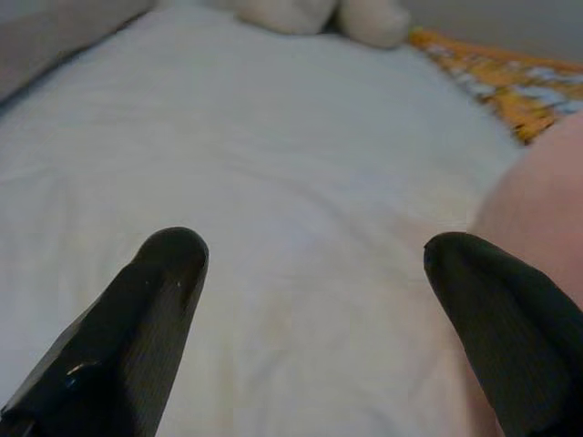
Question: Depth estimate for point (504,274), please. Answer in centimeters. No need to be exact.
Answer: 8

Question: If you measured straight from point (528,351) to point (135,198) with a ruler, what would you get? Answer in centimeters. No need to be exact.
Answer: 36

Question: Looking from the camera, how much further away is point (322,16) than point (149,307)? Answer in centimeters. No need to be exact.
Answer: 95

